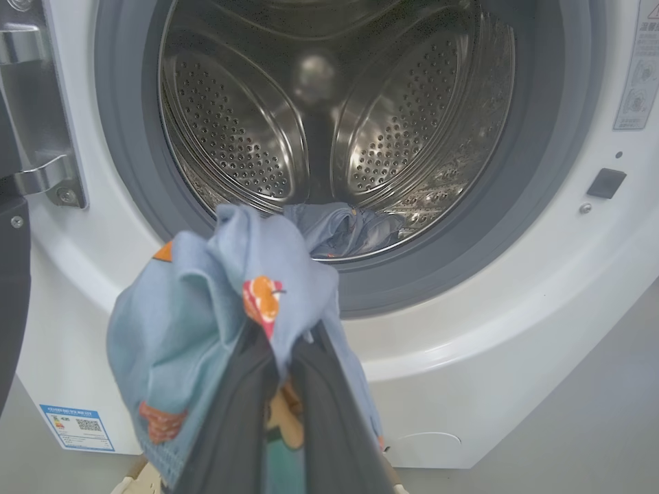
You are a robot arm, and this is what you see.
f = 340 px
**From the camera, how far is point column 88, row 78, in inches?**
7.1 in

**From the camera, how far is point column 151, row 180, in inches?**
8.7 in

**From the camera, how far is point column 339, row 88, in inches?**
19.6 in

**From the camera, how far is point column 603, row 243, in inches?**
11.5 in

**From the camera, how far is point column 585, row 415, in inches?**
26.2 in

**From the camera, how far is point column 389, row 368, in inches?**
13.9 in

